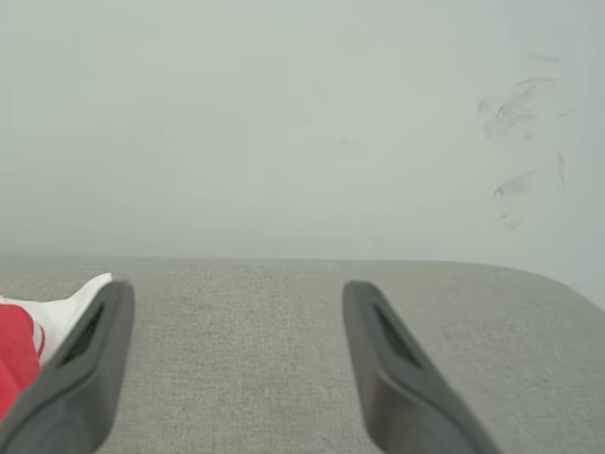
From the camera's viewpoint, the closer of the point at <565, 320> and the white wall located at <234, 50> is the point at <565, 320>.
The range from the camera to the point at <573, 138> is 66.1 centimetres.
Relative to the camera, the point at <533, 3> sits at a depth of 59.8 centimetres.
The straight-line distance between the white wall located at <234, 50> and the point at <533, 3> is 31.9 centimetres.
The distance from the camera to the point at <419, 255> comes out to 69.2 centimetres.
